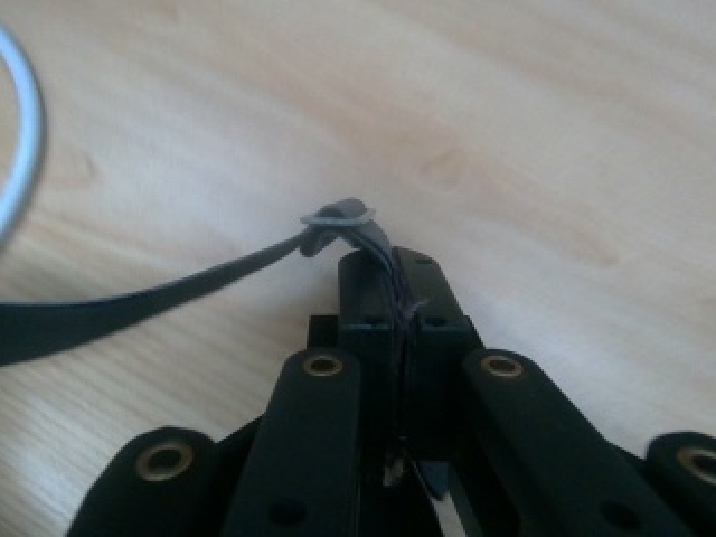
> What is the Euclidean distance between pixel (549, 359) and pixel (5, 287) in centimeters?
14.9
> Work out how far pixel (654, 269) is from the camera's viewpoint. In centimeters, please.
15.2
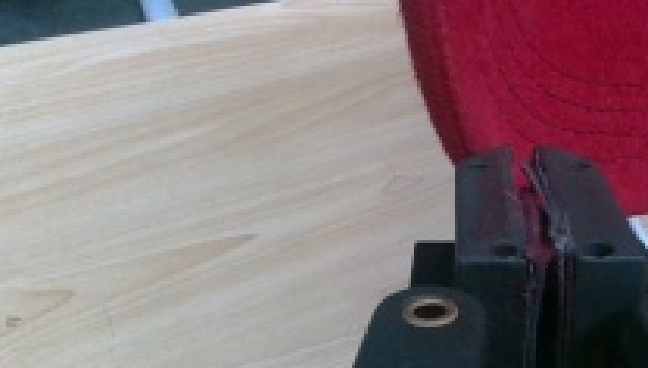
> What is the Euclidean distance between pixel (169, 113) and pixel (462, 279) in centimeters?
31.1
> Work out how far pixel (42, 176) is from the camera's viewpoint. In centimeters, please.
33.6
